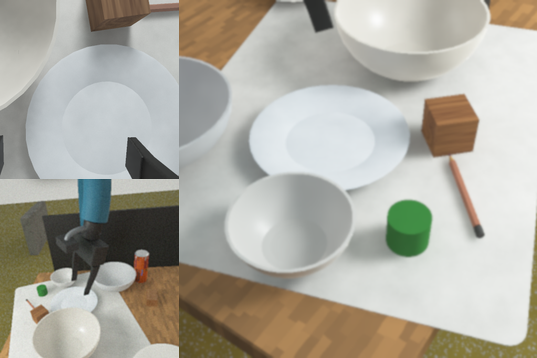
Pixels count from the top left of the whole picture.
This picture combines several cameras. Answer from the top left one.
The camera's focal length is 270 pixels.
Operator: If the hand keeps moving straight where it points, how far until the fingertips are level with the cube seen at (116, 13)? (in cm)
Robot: 11.0 centimetres
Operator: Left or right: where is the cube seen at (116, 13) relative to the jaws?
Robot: right
